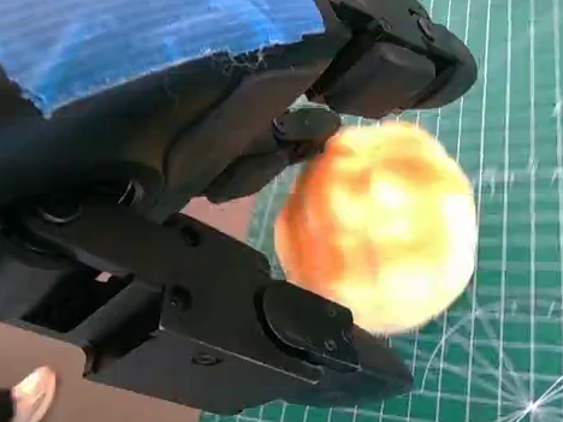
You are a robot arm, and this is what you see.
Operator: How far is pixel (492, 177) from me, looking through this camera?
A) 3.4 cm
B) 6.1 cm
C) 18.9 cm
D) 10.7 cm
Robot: C
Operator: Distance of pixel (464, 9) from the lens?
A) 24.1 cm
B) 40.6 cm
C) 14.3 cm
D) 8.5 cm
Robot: A
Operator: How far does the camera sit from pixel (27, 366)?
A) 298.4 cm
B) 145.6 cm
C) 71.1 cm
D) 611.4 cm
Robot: B
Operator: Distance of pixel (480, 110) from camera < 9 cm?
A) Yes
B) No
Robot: B
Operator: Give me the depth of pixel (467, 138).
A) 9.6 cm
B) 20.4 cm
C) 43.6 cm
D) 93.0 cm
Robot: B
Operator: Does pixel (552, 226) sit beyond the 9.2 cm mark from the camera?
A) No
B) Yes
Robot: B
